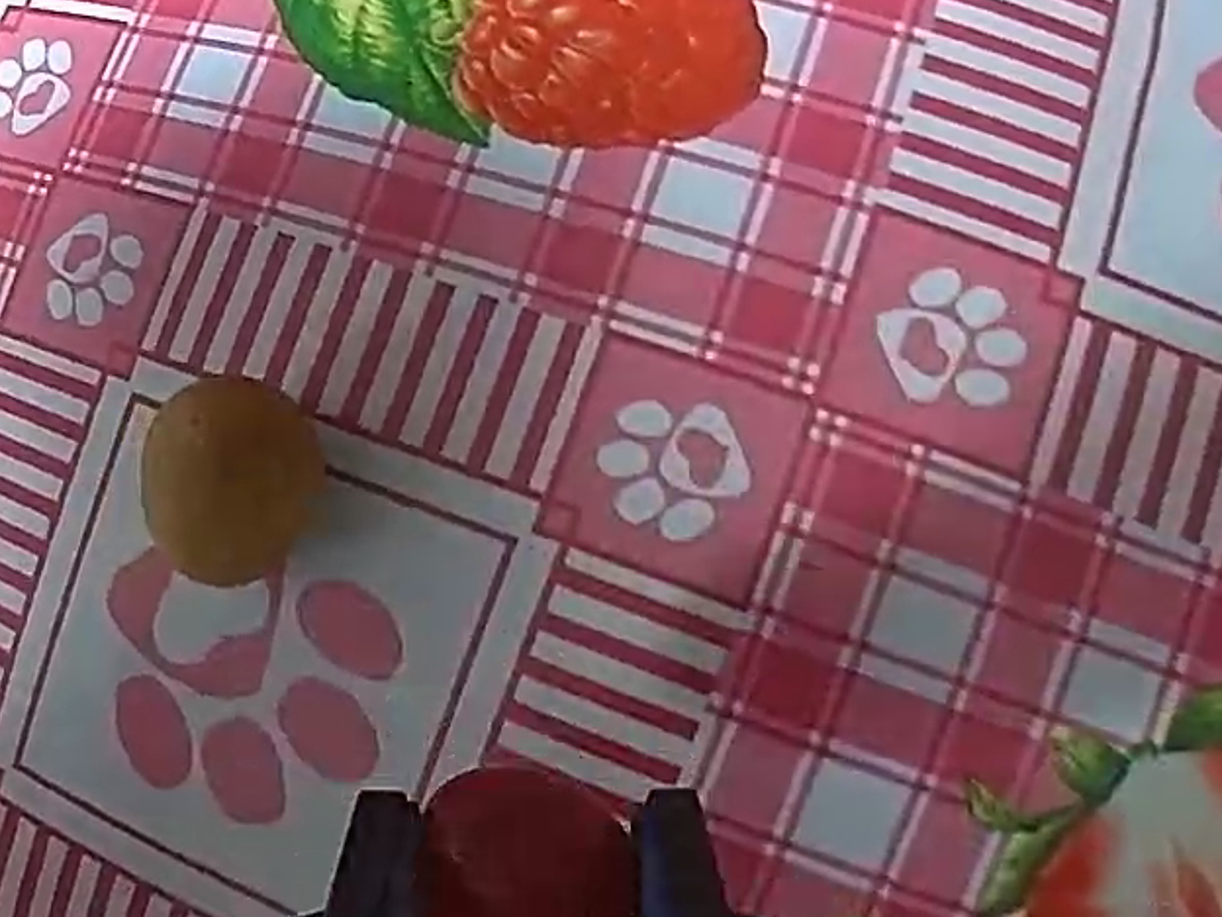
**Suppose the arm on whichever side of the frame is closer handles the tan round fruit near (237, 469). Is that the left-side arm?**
yes

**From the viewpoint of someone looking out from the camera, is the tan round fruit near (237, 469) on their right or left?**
left

